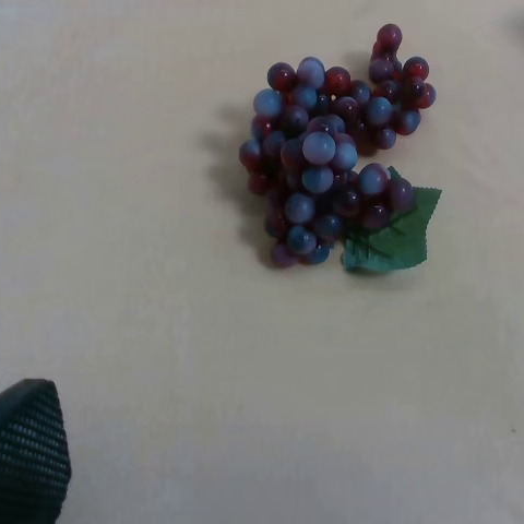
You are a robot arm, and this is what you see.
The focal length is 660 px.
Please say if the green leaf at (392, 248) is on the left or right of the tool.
right
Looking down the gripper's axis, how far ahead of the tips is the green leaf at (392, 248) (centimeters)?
approximately 28.4 centimeters
